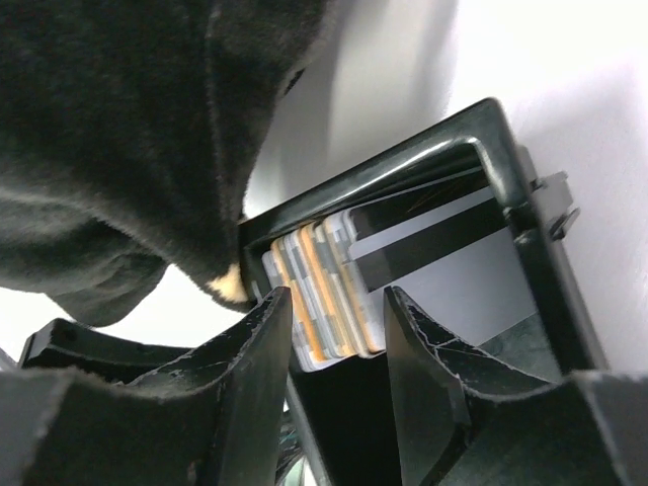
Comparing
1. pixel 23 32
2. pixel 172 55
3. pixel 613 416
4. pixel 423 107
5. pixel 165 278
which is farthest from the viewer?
pixel 165 278

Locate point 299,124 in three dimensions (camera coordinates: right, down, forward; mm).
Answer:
(-14, -69, 253)

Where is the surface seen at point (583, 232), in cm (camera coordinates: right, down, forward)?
(10.9, -0.4, 17.9)

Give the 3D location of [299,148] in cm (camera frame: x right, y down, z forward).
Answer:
(-1.4, -5.5, 25.6)

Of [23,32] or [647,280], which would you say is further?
[647,280]

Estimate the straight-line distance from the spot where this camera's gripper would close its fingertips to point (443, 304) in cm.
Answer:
3.8

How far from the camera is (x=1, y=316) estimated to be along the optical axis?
1.852 feet

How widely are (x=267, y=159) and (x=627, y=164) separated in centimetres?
18.7

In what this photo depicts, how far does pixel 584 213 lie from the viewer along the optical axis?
0.177m

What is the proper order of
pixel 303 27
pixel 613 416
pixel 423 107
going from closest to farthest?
pixel 613 416 → pixel 303 27 → pixel 423 107

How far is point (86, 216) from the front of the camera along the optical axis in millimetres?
143

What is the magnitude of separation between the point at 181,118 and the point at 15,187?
0.165 feet

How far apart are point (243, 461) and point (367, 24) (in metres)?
0.208

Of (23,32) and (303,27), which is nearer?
(23,32)

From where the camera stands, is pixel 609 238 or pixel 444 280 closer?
pixel 444 280

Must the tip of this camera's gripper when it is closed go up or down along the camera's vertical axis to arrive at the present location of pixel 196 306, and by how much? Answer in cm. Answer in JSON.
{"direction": "down", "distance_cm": 3.1}

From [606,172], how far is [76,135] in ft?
0.620

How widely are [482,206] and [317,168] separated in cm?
12.3

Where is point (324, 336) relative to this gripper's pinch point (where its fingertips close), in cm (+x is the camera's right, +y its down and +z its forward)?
(-0.4, 1.6, 0.8)

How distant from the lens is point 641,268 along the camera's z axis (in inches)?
6.66

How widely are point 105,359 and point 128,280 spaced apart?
52 mm

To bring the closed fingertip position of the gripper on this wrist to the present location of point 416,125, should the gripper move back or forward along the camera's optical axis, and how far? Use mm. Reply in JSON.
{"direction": "forward", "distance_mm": 64}

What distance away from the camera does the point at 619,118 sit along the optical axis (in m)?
0.166

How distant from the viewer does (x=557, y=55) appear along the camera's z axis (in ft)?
0.570

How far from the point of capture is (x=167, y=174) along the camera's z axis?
0.143 m

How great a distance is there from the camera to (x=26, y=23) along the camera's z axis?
114 mm

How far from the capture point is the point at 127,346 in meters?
0.214
